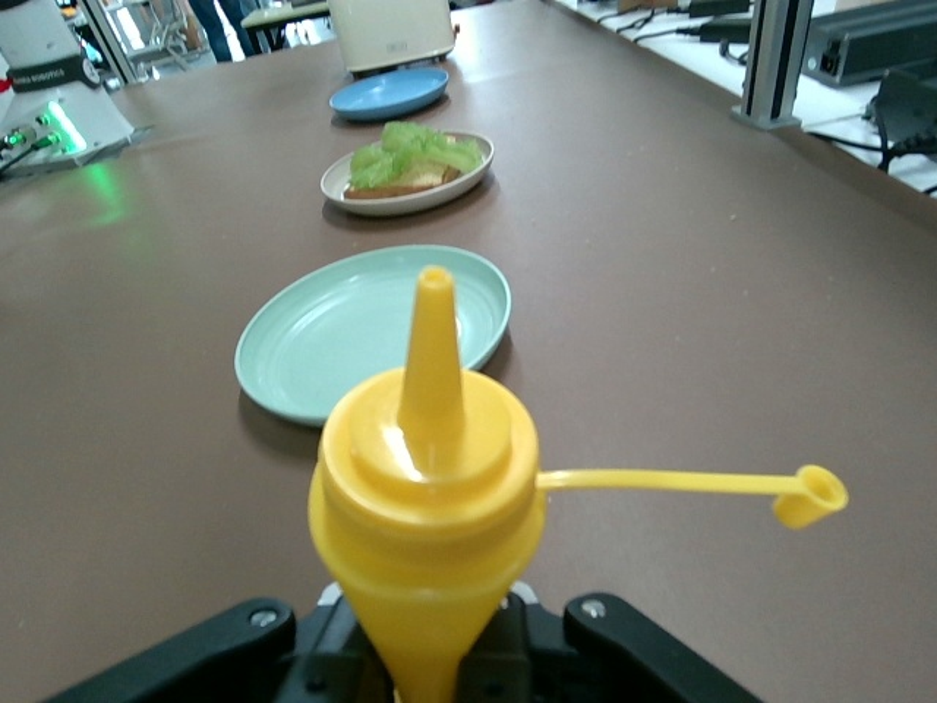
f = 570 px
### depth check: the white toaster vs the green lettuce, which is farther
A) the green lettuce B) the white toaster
B

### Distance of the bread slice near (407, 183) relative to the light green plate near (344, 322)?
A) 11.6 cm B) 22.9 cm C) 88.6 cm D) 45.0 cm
B

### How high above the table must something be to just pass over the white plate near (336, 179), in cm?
2.0 cm

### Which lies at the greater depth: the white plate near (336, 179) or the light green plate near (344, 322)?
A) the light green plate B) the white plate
B

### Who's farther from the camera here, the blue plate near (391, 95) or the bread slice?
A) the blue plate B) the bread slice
A

